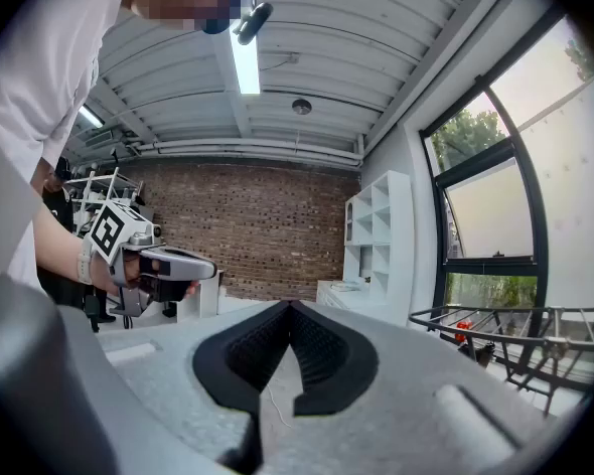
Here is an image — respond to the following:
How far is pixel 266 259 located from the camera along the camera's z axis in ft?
6.570

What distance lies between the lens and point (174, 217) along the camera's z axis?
182.7 centimetres

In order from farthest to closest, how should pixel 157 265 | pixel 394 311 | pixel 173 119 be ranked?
pixel 173 119, pixel 394 311, pixel 157 265

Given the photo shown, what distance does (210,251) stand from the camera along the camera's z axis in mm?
1894

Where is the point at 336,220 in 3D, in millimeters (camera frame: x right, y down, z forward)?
(580, -238, 2169)

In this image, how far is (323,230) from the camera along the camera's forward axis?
213.5 centimetres

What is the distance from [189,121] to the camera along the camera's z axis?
1582 millimetres

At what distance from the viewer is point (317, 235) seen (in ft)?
6.950

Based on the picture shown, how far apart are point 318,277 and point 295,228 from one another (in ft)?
2.446

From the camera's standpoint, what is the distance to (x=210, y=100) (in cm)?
129.6

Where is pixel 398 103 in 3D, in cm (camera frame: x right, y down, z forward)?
(109.7, -140.2, 109.5)

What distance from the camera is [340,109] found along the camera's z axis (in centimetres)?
147.6

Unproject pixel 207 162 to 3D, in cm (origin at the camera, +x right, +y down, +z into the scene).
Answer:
(-135.5, -112.6, 194.3)

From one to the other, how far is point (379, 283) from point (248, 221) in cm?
171.2

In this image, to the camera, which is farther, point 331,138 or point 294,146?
point 331,138

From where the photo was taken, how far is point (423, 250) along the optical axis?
1.129 metres

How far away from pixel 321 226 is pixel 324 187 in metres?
0.597

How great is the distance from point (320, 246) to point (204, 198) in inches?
69.95

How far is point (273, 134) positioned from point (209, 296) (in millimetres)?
2397

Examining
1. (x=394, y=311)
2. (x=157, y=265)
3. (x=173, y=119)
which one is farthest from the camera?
(x=173, y=119)

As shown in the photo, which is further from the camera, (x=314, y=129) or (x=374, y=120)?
(x=314, y=129)

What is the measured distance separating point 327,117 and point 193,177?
2.087 meters

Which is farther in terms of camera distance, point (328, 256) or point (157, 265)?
point (328, 256)
